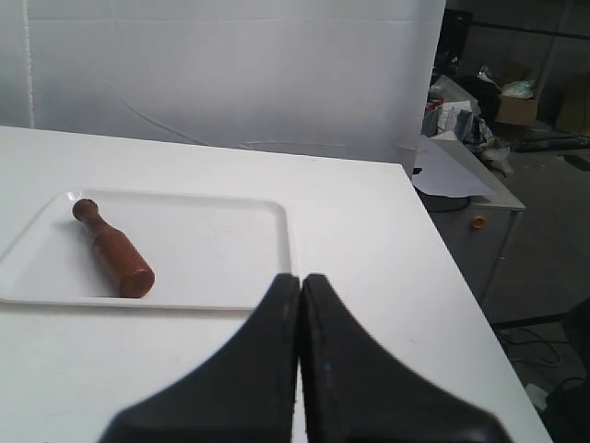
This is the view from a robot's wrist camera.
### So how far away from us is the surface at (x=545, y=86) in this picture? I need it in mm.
It's 3446 millimetres away.

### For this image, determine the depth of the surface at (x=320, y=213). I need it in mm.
Maybe 561 millimetres.

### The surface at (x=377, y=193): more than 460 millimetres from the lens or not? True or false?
True.

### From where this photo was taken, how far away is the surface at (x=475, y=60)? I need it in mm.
Roughly 3468 millimetres.

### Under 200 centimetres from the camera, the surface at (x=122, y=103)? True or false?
True.

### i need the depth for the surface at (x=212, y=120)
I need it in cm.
78.1 centimetres, roughly.

